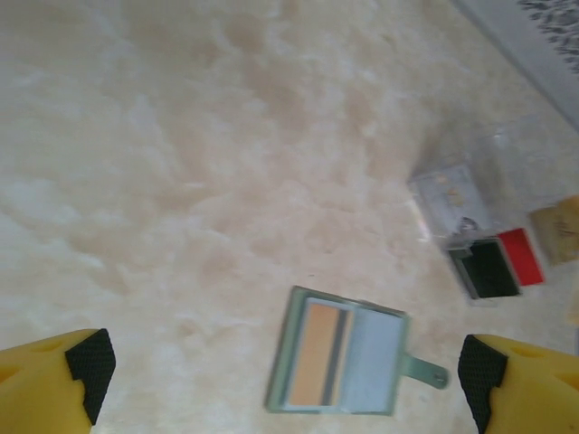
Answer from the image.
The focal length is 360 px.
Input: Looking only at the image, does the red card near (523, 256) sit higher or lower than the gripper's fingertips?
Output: higher
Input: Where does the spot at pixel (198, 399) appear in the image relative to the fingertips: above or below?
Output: below
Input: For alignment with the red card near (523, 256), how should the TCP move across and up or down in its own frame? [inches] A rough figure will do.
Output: right by 11 in; down by 6 in
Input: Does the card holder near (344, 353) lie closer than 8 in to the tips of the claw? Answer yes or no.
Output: no
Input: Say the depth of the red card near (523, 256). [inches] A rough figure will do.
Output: 16 in
